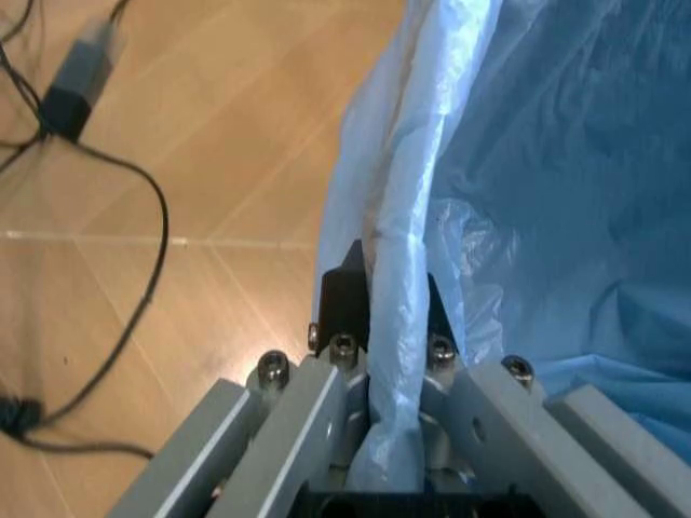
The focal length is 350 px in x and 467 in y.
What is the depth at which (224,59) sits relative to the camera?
62.8 centimetres

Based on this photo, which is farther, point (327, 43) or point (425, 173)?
point (327, 43)

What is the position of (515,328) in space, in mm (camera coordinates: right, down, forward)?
(112, 35, 231)

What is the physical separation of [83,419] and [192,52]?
1.560 feet

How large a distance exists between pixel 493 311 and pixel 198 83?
1.896 ft

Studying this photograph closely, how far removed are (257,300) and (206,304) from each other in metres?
0.07

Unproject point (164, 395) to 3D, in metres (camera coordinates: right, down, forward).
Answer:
(-0.238, 0.135, 0.455)

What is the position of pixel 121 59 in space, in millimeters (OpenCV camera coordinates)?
(-396, -262, 610)

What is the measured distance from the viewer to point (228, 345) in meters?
0.48

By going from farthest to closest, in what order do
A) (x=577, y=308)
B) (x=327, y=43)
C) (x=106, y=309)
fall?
(x=327, y=43) → (x=106, y=309) → (x=577, y=308)

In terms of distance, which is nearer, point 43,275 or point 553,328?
point 553,328

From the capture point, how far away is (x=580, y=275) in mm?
214

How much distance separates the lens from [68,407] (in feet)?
1.45

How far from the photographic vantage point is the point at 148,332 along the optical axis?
47.7 centimetres

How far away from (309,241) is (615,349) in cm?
40.0

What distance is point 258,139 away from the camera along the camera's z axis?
1.922 feet

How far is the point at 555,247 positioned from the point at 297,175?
422 millimetres

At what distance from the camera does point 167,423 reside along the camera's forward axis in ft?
1.46

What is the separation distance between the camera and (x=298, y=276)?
0.52m

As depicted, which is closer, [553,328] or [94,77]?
[553,328]

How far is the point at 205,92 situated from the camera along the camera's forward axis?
605 millimetres

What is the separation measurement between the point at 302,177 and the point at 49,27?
503 millimetres

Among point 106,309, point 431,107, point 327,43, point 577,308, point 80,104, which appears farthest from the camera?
point 327,43
